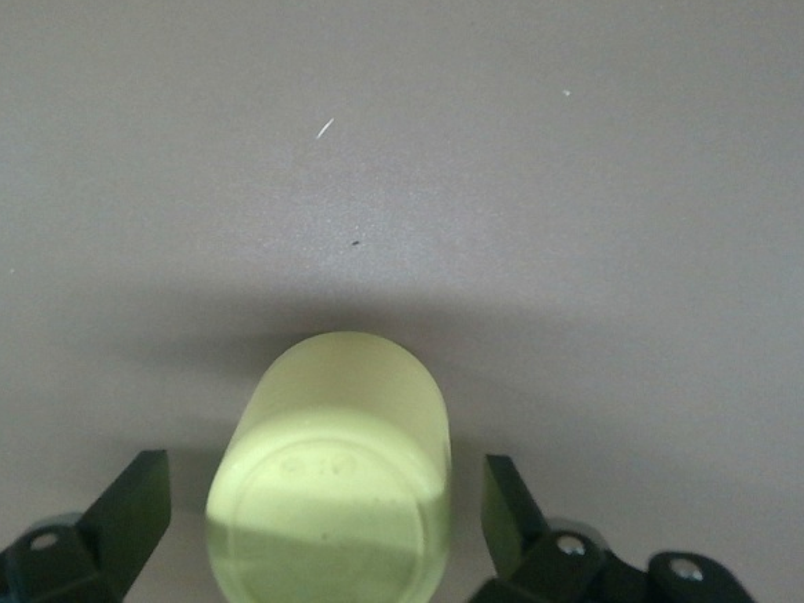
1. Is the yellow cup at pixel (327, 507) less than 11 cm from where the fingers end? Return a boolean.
True
